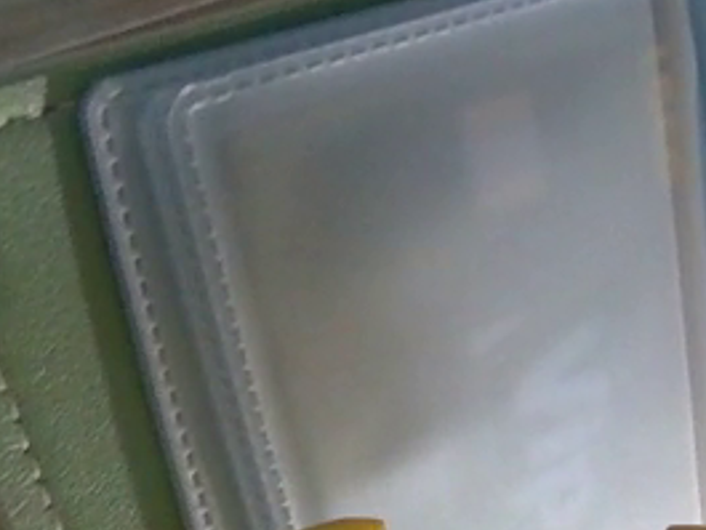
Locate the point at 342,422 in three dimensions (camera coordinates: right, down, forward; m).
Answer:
(-0.001, 0.015, 0.101)

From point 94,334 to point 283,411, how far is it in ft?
0.059

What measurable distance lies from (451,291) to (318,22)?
2.9 cm

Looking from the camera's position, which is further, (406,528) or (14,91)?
(406,528)

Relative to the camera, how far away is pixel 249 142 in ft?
0.296

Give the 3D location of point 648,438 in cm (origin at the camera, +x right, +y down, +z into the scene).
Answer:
(3.5, 2.0, 12.1)

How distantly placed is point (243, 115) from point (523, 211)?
1.21 inches

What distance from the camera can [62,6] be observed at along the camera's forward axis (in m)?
0.089

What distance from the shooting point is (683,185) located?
11.3cm

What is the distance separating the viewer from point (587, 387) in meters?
0.114

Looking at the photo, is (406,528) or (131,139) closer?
(131,139)

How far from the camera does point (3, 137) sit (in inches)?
3.30

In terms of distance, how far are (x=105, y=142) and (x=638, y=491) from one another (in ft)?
0.242

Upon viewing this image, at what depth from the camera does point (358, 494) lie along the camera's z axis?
104mm

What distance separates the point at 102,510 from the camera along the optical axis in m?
0.095

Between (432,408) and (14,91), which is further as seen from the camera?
(432,408)

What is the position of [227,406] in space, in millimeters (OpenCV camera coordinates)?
(-11, 12, 96)

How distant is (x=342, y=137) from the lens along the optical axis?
0.308 ft

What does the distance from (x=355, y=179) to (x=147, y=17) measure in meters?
0.023

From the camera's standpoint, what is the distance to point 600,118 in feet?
0.347
